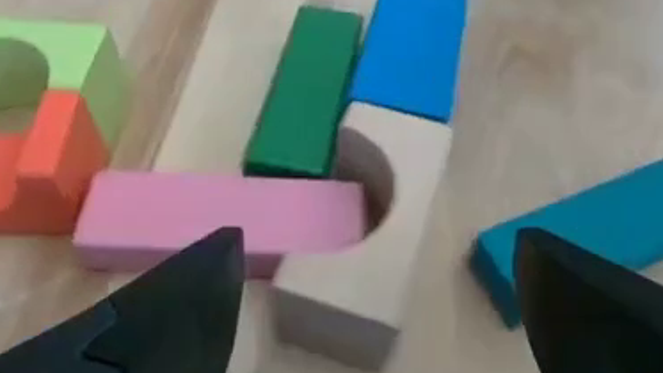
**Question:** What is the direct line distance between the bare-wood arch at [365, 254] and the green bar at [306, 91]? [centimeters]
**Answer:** 6.7

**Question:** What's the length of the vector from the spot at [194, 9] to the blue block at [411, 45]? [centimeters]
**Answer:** 9.9

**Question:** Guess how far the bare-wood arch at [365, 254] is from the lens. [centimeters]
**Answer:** 13.3

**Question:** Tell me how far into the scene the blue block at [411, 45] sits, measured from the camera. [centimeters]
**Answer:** 17.6

